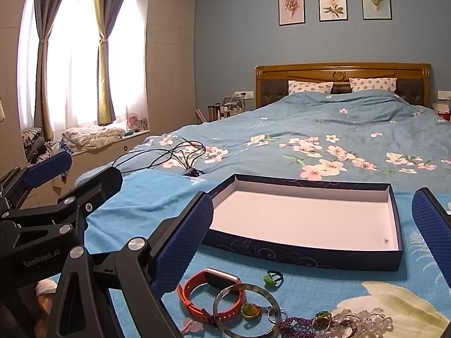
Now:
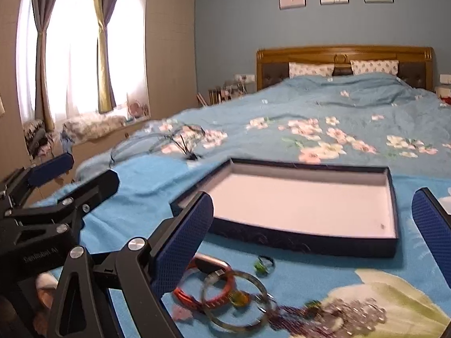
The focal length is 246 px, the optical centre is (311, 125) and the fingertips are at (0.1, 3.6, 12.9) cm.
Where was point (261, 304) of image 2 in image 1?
[272, 316]
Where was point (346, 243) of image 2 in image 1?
[351, 257]
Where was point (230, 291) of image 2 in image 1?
[241, 304]
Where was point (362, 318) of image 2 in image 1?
[370, 327]
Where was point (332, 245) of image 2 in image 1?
[339, 259]
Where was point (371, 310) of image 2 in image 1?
[379, 319]
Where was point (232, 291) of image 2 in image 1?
[243, 304]
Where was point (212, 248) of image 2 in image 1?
[222, 262]
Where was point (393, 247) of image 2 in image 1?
[397, 260]
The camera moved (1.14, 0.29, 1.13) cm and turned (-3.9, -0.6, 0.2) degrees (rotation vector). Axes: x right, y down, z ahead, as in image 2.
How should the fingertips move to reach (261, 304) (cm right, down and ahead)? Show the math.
Same point in image 1: (272, 316)
Lens distortion: too large to triangulate
Estimated depth ≈ 18.0 cm
Right of the camera ≈ -4.6 cm
Down from the camera ≈ 16.7 cm
Offset = (right, down, depth) - fingertips = (-4.6, 16.7, 18.0) - (0.1, 3.6, 12.9) = (-4.7, 13.1, 5.1) cm
If I closed now, would that point be between the fingertips? no
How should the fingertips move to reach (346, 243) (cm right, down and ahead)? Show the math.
Same point in image 1: (351, 257)
Lens distortion: too large to triangulate
Estimated depth ≈ 23.8 cm
Right of the camera ≈ 3.7 cm
Down from the camera ≈ 12.6 cm
Offset = (right, down, depth) - fingertips = (3.7, 12.6, 23.8) - (0.1, 3.6, 12.9) = (3.6, 9.0, 10.9) cm
If I closed now, would that point be between the fingertips? no
